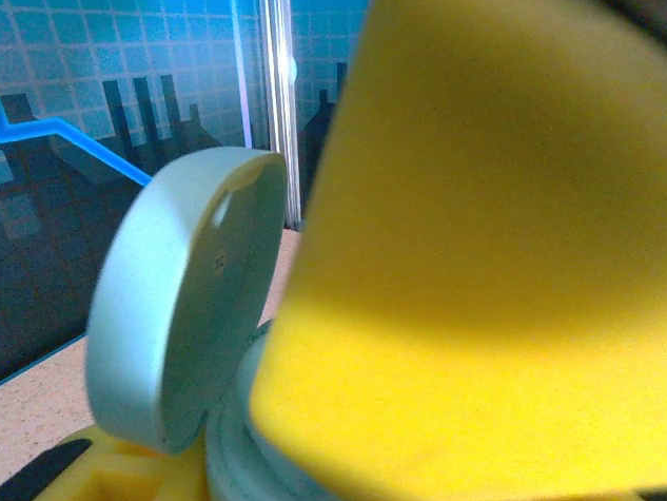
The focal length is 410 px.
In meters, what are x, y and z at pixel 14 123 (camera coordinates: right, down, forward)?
(-0.343, -0.136, 0.436)

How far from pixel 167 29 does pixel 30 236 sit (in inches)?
12.82

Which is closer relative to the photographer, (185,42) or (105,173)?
(105,173)

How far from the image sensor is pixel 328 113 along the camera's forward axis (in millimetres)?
738

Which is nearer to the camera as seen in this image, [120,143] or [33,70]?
[33,70]

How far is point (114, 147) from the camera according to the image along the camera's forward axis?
0.534 m

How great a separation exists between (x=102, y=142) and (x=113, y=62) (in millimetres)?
100

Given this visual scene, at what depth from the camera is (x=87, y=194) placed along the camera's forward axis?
518 millimetres

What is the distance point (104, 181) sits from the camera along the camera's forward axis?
21.04 inches

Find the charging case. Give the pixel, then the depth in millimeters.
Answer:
(233, 466), 49 millimeters

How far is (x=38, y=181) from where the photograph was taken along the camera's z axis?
1.533 ft

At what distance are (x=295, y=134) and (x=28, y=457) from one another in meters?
0.618

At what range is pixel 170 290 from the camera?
3.8cm

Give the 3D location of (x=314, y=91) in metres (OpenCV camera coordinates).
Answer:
(-0.034, -0.285, 0.734)

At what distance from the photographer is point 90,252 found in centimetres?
53.7

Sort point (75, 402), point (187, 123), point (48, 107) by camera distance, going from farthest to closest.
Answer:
1. point (187, 123)
2. point (48, 107)
3. point (75, 402)

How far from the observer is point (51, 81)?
455mm

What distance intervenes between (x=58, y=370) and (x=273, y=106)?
0.535 metres
